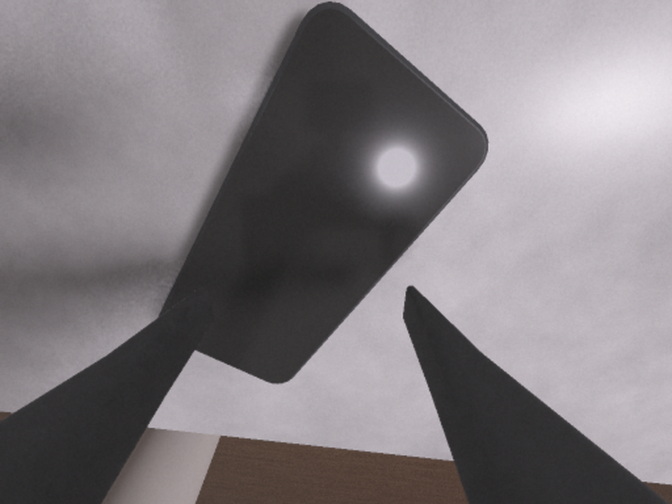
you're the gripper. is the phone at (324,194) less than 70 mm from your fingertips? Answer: Yes
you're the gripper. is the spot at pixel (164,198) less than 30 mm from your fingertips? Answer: No
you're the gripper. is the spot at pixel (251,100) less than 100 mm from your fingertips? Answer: Yes
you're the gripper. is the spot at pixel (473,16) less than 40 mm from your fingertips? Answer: No
